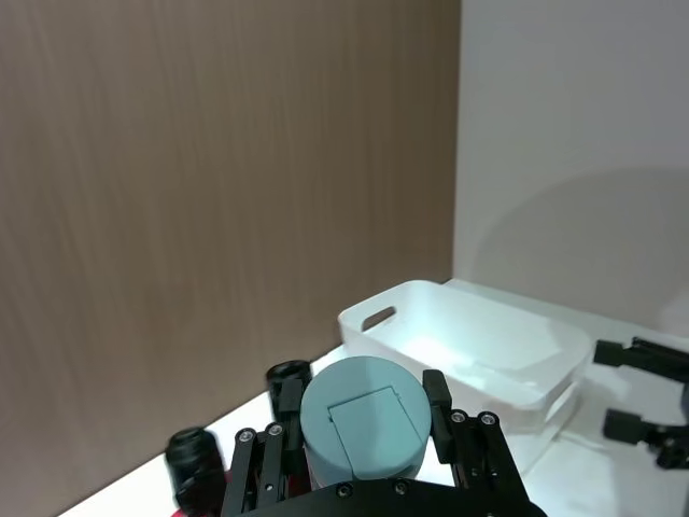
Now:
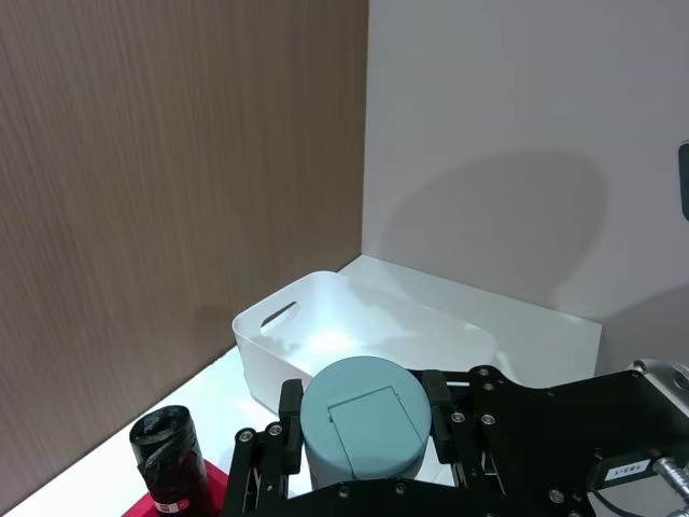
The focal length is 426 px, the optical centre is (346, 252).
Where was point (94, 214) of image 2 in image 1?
[237, 214]
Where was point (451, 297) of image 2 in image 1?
[546, 317]
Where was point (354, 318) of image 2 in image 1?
[448, 325]
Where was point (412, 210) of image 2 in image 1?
[504, 232]
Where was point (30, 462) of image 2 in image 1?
[176, 416]
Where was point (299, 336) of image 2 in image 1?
[397, 341]
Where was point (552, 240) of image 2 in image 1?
[655, 257]
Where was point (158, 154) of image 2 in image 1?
[286, 169]
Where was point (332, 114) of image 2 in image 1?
[427, 143]
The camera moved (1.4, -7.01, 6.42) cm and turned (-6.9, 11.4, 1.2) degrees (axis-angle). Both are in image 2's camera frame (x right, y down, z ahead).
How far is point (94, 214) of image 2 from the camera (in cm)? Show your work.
Match in image 1: (237, 214)
Lens distortion: small
With the camera's turn undone = (237, 214) rotated by (6.9, -11.4, -1.2) degrees = (136, 160)
Parallax in y = 160 − 214 = -54 px
Pixels from centre = 160 − 252 = -92 px
Depth = (focal length × move down − pixels from centre × move ahead) / parallax = (426 × (-7.01) − (-92) × 6.42) / (-54) = (-2986.26 − (-590.64)) / (-54) = -2395.62 / (-54) = 44.4 cm
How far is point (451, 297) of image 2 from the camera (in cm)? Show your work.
Match in image 1: (546, 317)
Lens distortion: small
With the camera's turn undone = (546, 317) rotated by (6.9, -11.4, -1.2) degrees = (449, 259)
Parallax in y = 259 − 297 = -38 px
Pixels from centre = 259 − 252 = 7 px
Depth = (focal length × move down − pixels from centre × move ahead) / parallax = (426 × (-7.01) − 7 × 6.42) / (-38) = (-2986.26 − 44.94) / (-38) = -3031.2 / (-38) = 79.8 cm
